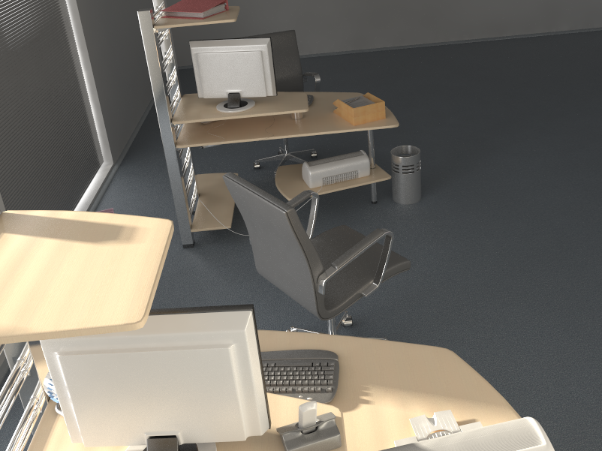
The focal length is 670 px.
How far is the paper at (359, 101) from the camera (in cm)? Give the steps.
Endpoints: (341, 101), (374, 103)
Real span ≈ 21.1 cm
Span in pixels = √((374 − 341)² + (103 − 101)²) = 33 px
Depth = focal length × real span ÷ span in pixels = 670 × 21.1 ÷ 33 = 428.4 cm
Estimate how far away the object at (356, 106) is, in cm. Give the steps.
Endpoints: (334, 112), (384, 102)
Real span ≈ 32.8 cm
Span in pixels = √((384 − 334)² + (112 − 102)²) = 51 px
Depth = focal length × real span ÷ span in pixels = 670 × 32.8 ÷ 51 = 430.9 cm
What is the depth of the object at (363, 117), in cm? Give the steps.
Endpoints: (334, 113), (385, 110)
Real span ≈ 33.2 cm
Span in pixels = √((385 − 334)² + (113 − 110)²) = 51 px
Depth = focal length × real span ÷ span in pixels = 670 × 33.2 ÷ 51 = 436.2 cm
